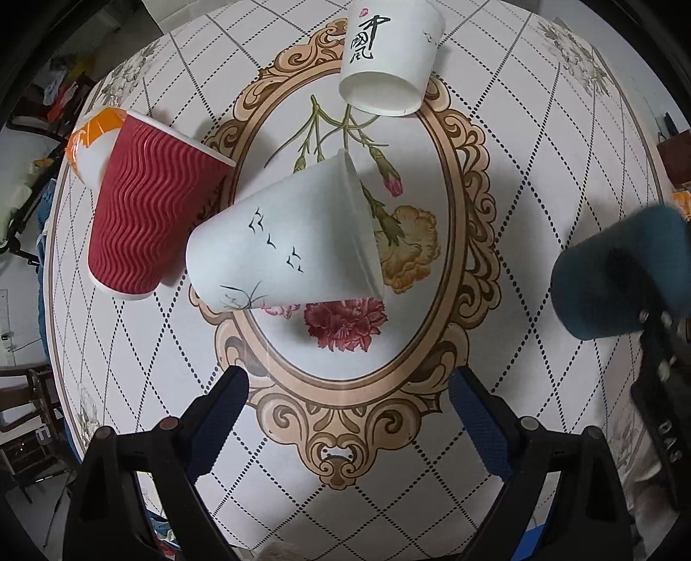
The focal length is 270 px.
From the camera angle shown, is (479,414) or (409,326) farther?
(409,326)

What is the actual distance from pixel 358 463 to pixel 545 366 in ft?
0.50

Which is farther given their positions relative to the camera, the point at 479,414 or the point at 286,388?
the point at 286,388

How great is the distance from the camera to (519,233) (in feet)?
0.48

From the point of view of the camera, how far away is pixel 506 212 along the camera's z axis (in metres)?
0.15

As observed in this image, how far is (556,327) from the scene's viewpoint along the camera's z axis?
0.479 ft

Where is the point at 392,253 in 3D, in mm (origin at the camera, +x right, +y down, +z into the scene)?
(27, -22, 153)

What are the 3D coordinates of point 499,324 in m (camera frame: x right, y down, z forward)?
(0.099, 0.021, 0.149)

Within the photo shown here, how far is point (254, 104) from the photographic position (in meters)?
0.16

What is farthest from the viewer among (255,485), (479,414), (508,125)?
(255,485)

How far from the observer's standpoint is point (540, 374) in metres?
0.15

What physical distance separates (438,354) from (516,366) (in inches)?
2.45

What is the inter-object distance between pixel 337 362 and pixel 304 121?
162 mm

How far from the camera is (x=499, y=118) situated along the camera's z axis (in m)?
0.14

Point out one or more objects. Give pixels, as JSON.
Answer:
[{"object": "orange-and-white cup", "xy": [93, 138]}, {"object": "red ribbed cup", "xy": [147, 212]}]

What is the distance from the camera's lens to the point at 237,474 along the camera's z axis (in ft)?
0.55

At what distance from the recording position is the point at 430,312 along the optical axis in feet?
0.50

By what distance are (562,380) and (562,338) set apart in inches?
1.43
